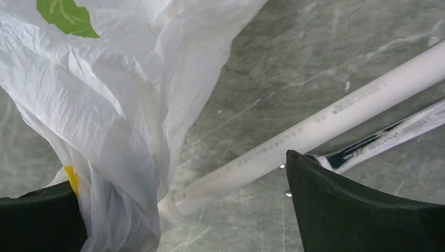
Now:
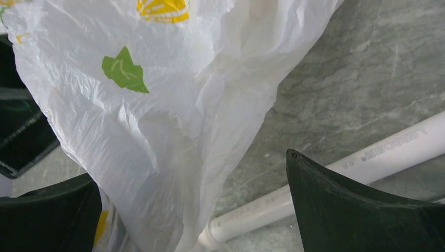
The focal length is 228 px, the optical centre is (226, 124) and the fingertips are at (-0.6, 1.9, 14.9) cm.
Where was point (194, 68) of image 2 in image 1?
[148, 11]
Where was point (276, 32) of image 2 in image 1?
out of view
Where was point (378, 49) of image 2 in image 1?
[322, 11]
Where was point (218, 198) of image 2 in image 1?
[179, 152]
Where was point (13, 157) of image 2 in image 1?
out of view
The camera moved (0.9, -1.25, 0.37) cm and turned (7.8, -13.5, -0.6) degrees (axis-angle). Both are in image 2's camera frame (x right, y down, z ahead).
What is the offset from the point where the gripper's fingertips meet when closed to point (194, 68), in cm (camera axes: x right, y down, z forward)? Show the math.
Same point in image 1: (148, 11)
Lens distortion: small
Corrected for the turn = (148, 11) rotated by (-7.8, 13.5, 0.6) degrees = (208, 51)
Disparity in y = 51 − 68 = -17 px
Pixels from centre = 51 − 124 = -73 px
Depth = (focal length × move down − pixels from centre × move ahead) ÷ disparity = (228 × (-1.25) − (-73) × 0.37) ÷ (-17) = (-285 − (-27.01)) ÷ (-17) = -257.99 ÷ (-17) = 15.2 cm
Right of the camera = (x − centre x) × depth ÷ focal length = (194 − 226) × 15.2 ÷ 228 = -2.1 cm
Down from the camera = (y − centre y) × depth ÷ focal length = (68 − 124) × 15.2 ÷ 228 = -3.7 cm
From the fingertips = (right, down, depth) − fingertips = (-2.1, -3.7, 15.2) − (-0.6, 1.9, 14.9) = (-1.5, -5.6, 0.3) cm
Between the fingers? no
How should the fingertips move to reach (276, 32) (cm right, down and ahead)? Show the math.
Same point in image 1: out of view, so can't triangulate
Estimated depth ≈ 17.2 cm
Right of the camera = (x − centre x) × depth ÷ focal length = (276 − 226) × 17.2 ÷ 228 = 3.8 cm
Down from the camera = (y − centre y) × depth ÷ focal length = (32 − 124) × 17.2 ÷ 228 = -6.9 cm
From the fingertips = (right, down, depth) − fingertips = (3.8, -6.9, 17.2) − (-0.6, 1.9, 14.9) = (4.4, -8.8, 2.3) cm
Between the fingers? no
